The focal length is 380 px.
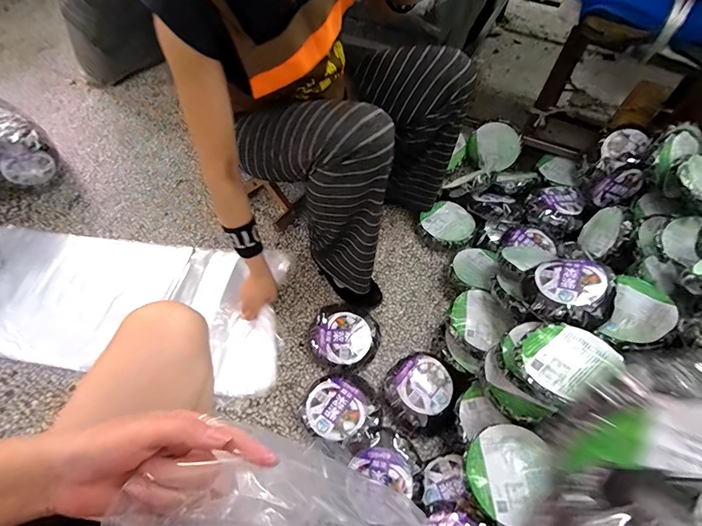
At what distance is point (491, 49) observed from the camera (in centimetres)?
177.6

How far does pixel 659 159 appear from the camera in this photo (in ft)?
3.01

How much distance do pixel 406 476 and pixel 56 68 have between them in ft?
6.75

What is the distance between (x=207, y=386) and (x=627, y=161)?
1.06 meters

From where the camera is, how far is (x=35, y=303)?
936mm

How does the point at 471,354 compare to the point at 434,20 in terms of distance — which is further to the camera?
the point at 434,20

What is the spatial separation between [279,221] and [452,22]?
0.73 meters

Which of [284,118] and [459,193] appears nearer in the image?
[284,118]

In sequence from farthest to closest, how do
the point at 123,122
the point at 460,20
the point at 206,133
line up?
the point at 123,122
the point at 460,20
the point at 206,133

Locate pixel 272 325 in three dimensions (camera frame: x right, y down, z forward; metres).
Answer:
(-0.172, 0.138, 0.838)

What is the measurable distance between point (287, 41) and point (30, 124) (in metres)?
0.97

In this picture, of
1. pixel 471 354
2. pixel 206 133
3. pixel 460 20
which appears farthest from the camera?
pixel 460 20

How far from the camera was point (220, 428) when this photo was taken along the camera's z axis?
279 millimetres

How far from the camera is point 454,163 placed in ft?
4.04

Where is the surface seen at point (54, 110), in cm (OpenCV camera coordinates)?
(-108.8, -56.1, 140.1)

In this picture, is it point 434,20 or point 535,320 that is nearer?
point 535,320

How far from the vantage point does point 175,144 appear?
1.30 metres

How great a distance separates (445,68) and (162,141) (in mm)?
999

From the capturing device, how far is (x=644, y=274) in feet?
2.60

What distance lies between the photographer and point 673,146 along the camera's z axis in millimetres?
902

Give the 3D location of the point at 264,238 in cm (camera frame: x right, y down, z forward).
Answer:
(-24.1, -6.9, 106.6)

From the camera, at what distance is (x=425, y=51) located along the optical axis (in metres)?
0.79

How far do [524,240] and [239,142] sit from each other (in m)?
0.73
